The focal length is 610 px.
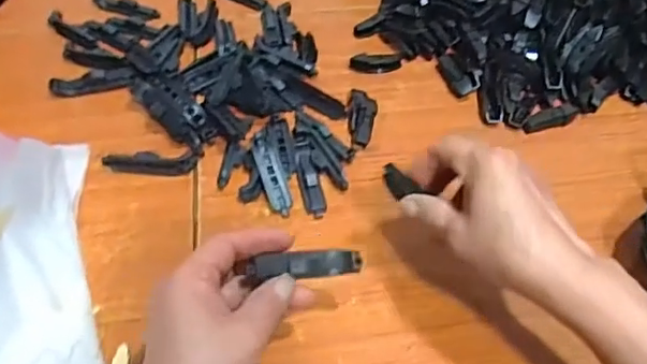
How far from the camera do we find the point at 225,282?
1.281 ft

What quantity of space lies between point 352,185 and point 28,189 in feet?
0.81

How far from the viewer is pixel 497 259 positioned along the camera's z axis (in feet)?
1.12

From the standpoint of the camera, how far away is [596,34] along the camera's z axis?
571 mm

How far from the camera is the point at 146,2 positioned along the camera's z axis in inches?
25.97

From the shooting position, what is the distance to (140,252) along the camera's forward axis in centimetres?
47.8

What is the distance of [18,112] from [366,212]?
1.114ft

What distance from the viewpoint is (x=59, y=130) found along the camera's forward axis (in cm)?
56.7

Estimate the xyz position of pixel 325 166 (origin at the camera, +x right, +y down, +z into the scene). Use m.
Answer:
(0.002, -0.013, 0.515)

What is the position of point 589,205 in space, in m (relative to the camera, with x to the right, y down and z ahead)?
(0.228, 0.020, 0.509)

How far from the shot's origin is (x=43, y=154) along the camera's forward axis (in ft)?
1.52

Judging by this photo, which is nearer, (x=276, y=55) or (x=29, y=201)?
(x=29, y=201)

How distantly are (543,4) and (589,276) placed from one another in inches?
14.71

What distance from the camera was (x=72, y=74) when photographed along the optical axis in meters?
0.58

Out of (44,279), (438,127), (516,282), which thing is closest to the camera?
(516,282)

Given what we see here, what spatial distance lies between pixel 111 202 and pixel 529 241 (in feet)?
1.10

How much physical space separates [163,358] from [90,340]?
0.399 ft

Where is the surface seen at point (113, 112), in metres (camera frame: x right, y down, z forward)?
(-0.194, -0.065, 0.570)

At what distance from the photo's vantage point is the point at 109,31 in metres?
0.61

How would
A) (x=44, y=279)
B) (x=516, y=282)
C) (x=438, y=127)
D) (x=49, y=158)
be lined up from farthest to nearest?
(x=438, y=127) > (x=49, y=158) > (x=44, y=279) > (x=516, y=282)

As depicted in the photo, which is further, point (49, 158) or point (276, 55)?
point (276, 55)

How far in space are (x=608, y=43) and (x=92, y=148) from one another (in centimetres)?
49.3
